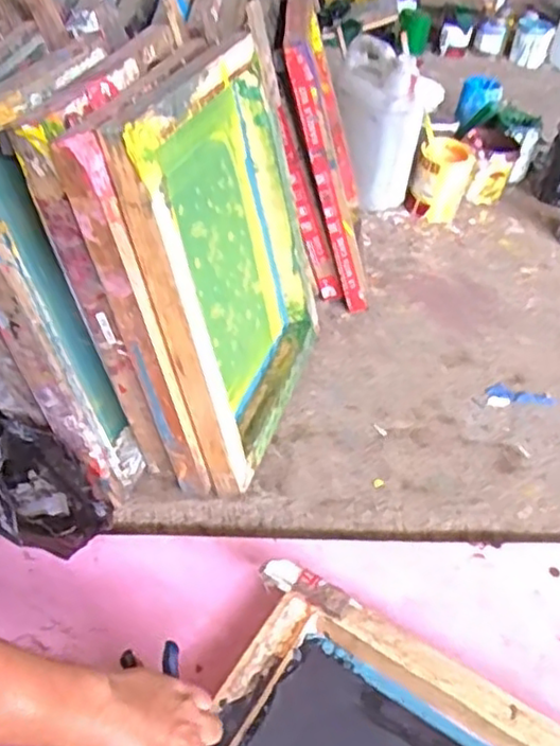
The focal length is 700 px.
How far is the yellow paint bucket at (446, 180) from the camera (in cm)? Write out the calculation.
Endpoints: (452, 137), (428, 224)
Real span ≈ 18.0 cm
Span in pixels = √((452 - 428)² + (224 - 137)²) = 90 px
Distance from the camera = focal length × real span / span in pixels = 700 × 18.0 / 90 = 140.0 cm
